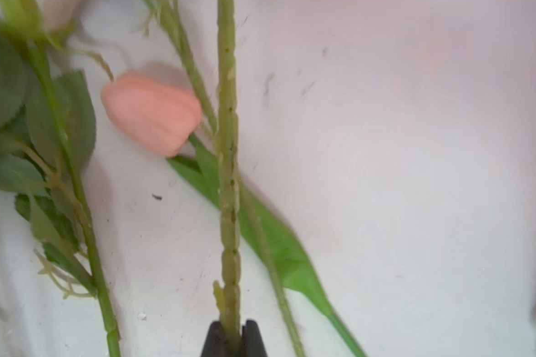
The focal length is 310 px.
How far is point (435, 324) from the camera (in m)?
0.192
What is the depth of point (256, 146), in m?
0.183
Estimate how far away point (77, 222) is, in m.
0.143
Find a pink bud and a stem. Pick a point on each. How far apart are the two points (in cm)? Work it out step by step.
Pink bud: pixel (154, 111), depth ≈ 14.2 cm
Stem: pixel (39, 62), depth ≈ 14.5 cm
Offset in the image plane ≈ 6.0 cm
Depth offset = 14.5 − 14.2 = 0.3 cm
Total distance = √(offset in the image plane² + depth offset²) = √(6.0² + 0.3²) = 6.0 cm
